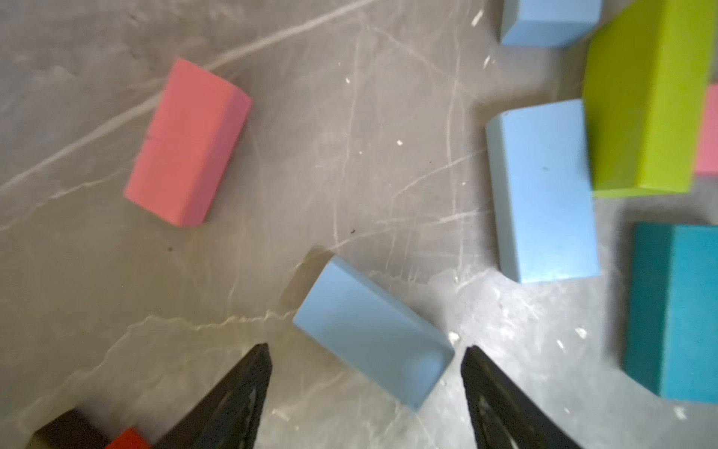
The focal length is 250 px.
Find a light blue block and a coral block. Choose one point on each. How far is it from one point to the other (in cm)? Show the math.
Light blue block: at (372, 330), depth ~ 9.6 cm
Coral block: at (186, 143), depth ~ 10.0 cm
Difference in the image plane ~ 10.1 cm
Depth difference = 10.0 - 9.6 = 0.4 cm
Total distance = sqrt(difference in the image plane**2 + depth difference**2) = sqrt(10.1**2 + 0.4**2) = 10.1 cm
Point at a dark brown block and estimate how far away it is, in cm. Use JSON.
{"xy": [69, 431], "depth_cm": 12.0}
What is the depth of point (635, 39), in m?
0.081
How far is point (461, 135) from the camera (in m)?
0.104
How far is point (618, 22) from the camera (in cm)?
8.8
